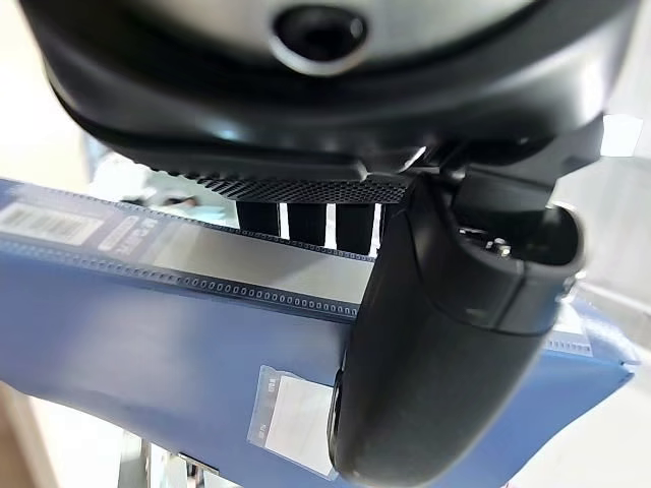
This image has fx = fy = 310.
Distance, the surface at (369, 304) to the surface at (84, 211)? (in cm) Number only. 11.0
The surface at (21, 212) is how far from the camera? (in cm) Number only. 10.6
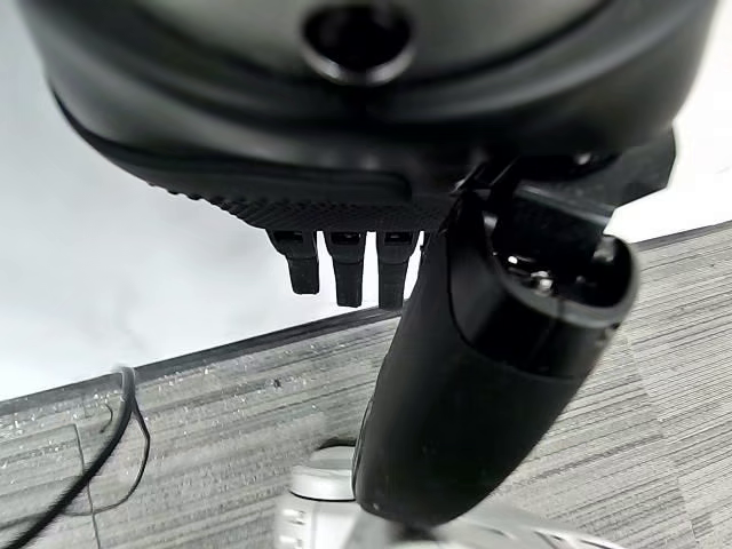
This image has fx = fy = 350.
Distance, the surface at (151, 509) to the surface at (361, 320)? (in cm) Number only. 40.9
The surface at (361, 320) is how far from the camera? (in cm) Number only. 57.5
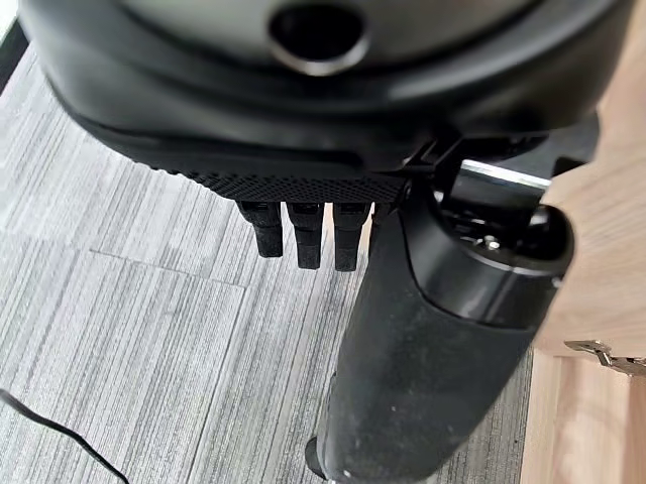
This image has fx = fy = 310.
Distance, the surface at (79, 292) to the surface at (462, 394)? (in cm) Number only. 71.8
The surface at (79, 292) is how far from the camera? (in cm) Number only. 57.1
